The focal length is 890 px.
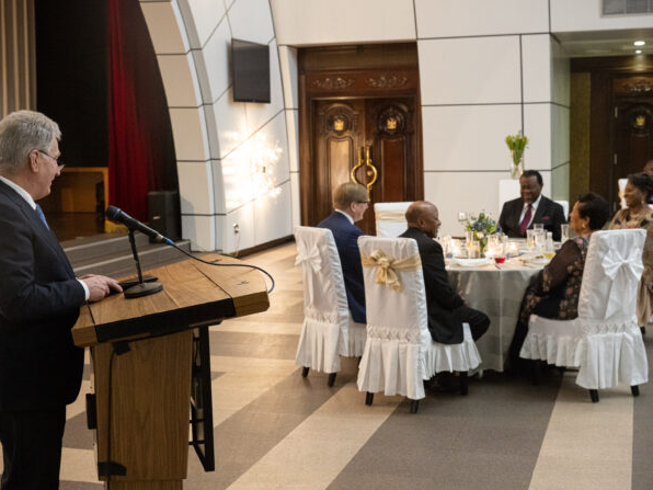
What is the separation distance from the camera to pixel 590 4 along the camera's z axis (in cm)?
1067

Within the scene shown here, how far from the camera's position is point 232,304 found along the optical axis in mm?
2340

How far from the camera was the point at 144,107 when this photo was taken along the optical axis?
11.1 metres

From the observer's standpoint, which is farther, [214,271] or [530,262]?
[530,262]

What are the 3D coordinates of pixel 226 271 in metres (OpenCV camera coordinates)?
(-0.31, 0.08, 2.78)

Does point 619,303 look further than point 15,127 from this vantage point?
Yes

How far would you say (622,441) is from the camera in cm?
440

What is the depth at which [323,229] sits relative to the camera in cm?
543

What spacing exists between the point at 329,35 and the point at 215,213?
297cm

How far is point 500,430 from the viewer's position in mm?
4612

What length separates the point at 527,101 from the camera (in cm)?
1112

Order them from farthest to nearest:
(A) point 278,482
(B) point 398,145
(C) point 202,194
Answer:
(B) point 398,145, (C) point 202,194, (A) point 278,482

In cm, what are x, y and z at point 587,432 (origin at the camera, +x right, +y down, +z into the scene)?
(134, 96, 456)

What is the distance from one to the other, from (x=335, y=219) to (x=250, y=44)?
604 cm

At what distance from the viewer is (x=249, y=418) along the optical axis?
494 centimetres

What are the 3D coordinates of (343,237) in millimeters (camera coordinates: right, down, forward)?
(106, -48, 5558)

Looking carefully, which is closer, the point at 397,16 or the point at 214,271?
the point at 214,271

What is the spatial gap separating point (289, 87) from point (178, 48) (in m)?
2.71

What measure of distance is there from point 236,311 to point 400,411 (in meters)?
2.83

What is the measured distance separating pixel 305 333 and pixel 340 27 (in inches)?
274

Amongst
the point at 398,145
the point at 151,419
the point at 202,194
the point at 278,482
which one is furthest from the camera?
the point at 398,145

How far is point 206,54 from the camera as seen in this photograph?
1024 centimetres

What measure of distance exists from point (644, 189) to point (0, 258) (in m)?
5.02
